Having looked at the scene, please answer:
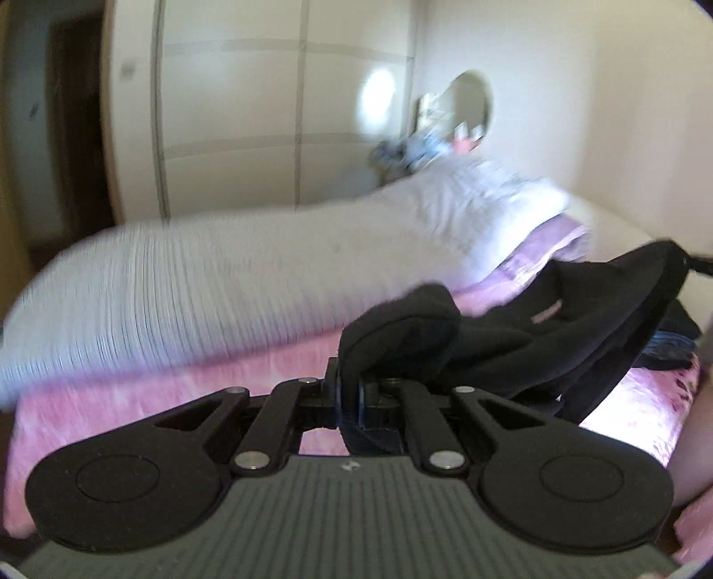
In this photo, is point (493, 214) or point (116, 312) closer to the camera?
point (116, 312)

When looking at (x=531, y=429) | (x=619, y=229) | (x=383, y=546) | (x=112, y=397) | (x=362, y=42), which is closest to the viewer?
(x=383, y=546)

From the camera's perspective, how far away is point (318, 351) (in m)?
0.770

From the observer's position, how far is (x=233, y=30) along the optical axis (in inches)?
49.69

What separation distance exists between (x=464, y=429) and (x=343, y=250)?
902 millimetres

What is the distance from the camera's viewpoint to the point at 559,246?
93.2cm

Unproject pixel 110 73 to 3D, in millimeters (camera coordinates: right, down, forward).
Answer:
(-1327, -1191, 1117)

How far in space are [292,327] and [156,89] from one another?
5.253 ft

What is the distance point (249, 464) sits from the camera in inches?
2.30

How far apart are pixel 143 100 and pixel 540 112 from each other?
2.160 meters

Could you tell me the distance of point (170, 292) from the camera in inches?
27.46

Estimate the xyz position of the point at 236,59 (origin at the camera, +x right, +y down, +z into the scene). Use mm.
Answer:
(-627, -1258, 1371)

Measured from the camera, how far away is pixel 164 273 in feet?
2.472

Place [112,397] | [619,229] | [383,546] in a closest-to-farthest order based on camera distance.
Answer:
[383,546]
[112,397]
[619,229]

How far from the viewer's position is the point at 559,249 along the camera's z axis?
949 mm

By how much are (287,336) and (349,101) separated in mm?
1594

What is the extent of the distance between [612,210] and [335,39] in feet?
5.619

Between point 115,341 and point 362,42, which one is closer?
point 115,341

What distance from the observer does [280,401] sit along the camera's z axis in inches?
3.48

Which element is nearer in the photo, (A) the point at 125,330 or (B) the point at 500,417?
(B) the point at 500,417

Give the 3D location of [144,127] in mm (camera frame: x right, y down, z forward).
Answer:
(-1168, -918, 1396)

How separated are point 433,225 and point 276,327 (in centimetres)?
72.2

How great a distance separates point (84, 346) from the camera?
21.62 inches
